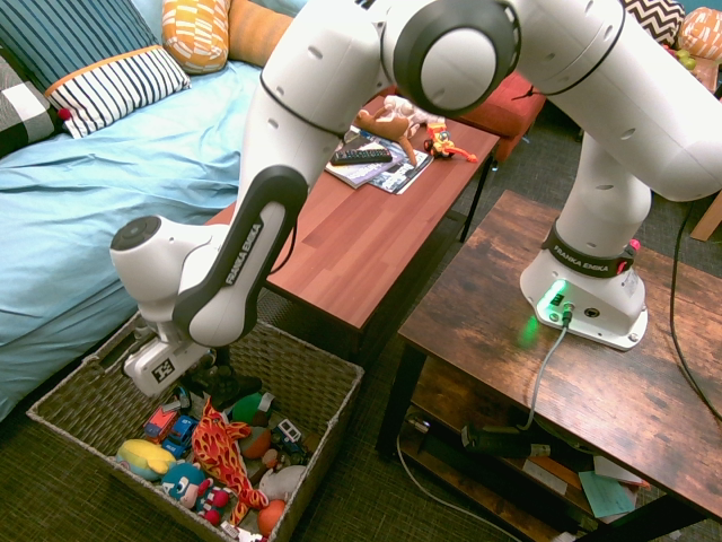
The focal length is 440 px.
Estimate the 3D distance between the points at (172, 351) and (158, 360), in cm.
2.3
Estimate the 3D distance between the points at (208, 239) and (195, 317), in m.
0.119
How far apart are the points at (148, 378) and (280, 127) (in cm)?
42.6
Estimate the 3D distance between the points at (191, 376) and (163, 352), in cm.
9.3
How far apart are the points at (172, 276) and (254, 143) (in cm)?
22.5
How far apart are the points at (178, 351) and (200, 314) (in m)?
0.199
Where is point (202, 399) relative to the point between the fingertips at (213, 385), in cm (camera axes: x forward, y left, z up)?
-2.9, 1.0, -1.6
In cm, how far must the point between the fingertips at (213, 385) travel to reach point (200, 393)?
4.1
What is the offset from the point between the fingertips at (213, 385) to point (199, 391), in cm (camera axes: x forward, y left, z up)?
-4.3, 1.1, 0.2
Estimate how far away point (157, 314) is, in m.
0.617
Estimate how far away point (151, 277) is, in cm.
57.2
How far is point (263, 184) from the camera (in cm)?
47.1
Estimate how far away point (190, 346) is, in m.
0.698
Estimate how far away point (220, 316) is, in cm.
52.8
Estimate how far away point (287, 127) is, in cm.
47.1
